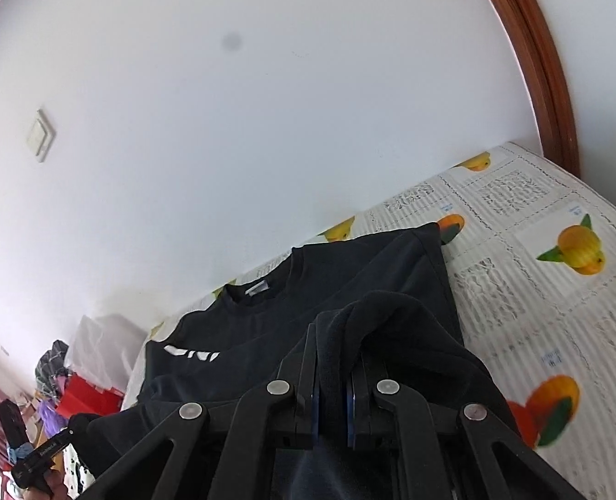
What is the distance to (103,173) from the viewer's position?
0.407 meters

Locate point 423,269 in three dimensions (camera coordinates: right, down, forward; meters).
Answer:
(0.107, 0.017, 0.247)

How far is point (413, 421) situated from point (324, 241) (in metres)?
0.390

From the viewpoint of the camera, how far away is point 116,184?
0.421m

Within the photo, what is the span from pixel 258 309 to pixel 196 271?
0.198 metres

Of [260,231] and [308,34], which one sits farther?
[260,231]

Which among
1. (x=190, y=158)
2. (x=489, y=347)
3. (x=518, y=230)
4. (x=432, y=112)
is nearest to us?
(x=489, y=347)

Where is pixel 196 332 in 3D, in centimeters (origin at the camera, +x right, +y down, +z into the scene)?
(-19.1, 13.7, 44.2)

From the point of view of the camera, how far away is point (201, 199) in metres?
0.444

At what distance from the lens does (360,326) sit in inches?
4.30

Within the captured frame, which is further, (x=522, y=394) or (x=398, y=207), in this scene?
(x=398, y=207)

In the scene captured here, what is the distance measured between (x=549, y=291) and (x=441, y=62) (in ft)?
1.115

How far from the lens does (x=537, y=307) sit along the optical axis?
17.7cm

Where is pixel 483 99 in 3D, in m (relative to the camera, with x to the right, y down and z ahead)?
(0.267, -0.241, 0.334)

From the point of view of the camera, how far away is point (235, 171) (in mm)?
419

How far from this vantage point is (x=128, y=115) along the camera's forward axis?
35.4 centimetres

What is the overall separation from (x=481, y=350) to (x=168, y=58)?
20.51 inches

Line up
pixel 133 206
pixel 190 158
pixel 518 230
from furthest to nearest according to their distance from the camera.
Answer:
pixel 133 206 → pixel 190 158 → pixel 518 230

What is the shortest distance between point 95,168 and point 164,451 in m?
0.537

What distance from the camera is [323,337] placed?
107 mm

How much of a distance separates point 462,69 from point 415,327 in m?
0.406

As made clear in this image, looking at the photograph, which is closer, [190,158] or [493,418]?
[493,418]

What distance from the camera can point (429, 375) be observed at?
0.110 meters
